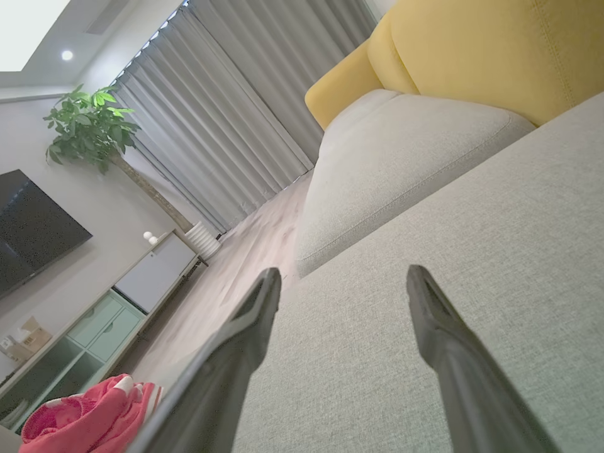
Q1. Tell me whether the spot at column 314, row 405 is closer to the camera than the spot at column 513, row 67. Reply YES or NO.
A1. YES.

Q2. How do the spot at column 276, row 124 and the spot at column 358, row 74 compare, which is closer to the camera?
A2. The spot at column 358, row 74.

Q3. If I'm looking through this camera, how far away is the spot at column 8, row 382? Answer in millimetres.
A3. Looks like 1669 mm.

